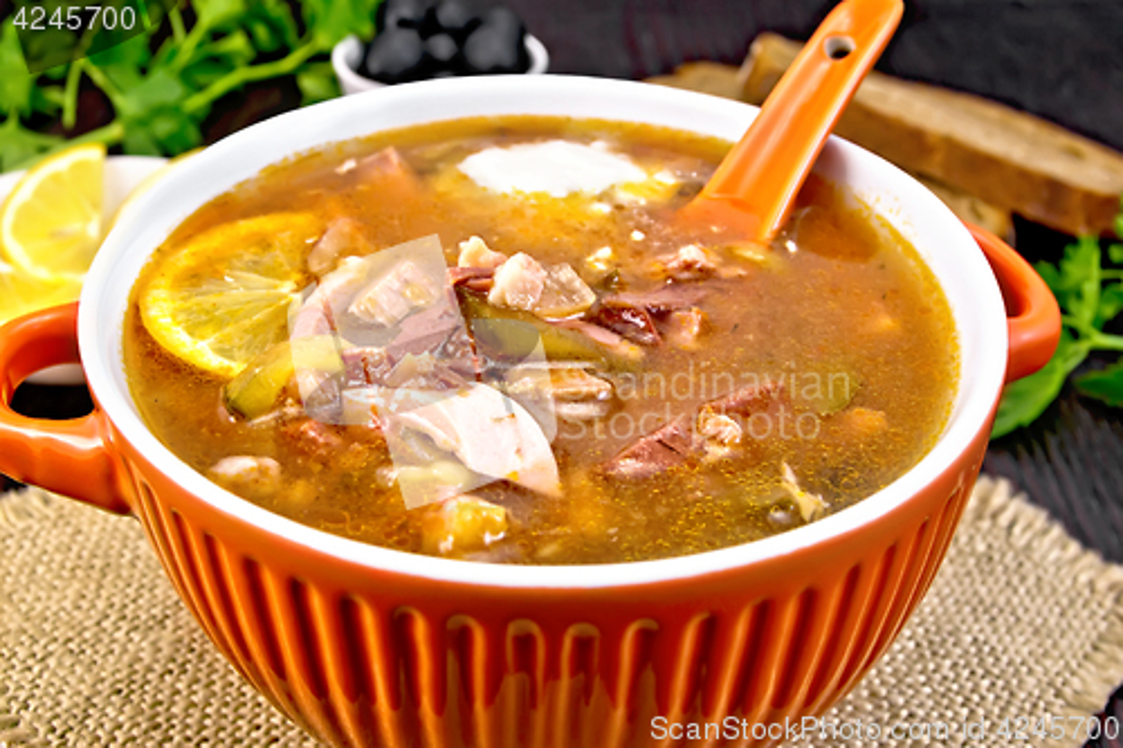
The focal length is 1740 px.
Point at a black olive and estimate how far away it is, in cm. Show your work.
Pixel: (497, 50)
Opposite edges: (466, 48), (526, 52)
Span in pixels = sqrt((526 - 466)**2 + (52 - 48)**2) = 60 px
Actual span ~ 1.7 cm
Distance from the camera = focal length * actual span / span in pixels = 1740 * 1.7 / 60 = 49.3 cm
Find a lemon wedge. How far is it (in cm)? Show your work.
Pixel: (230, 290)
Opposite edges: (160, 344), (320, 221)
Span in pixels = sqrt((320 - 160)**2 + (344 - 221)**2) = 202 px
Actual span ~ 3.5 cm
Distance from the camera = focal length * actual span / span in pixels = 1740 * 3.5 / 202 = 30.1 cm
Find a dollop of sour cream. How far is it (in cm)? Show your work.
Pixel: (549, 169)
Opposite edges: (461, 167), (645, 171)
Span in pixels = sqrt((645 - 461)**2 + (171 - 167)**2) = 184 px
Actual span ~ 3.6 cm
Distance from the camera = focal length * actual span / span in pixels = 1740 * 3.6 / 184 = 34.0 cm
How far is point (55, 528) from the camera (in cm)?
34.4
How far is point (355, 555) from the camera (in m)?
0.239
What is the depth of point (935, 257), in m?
0.306
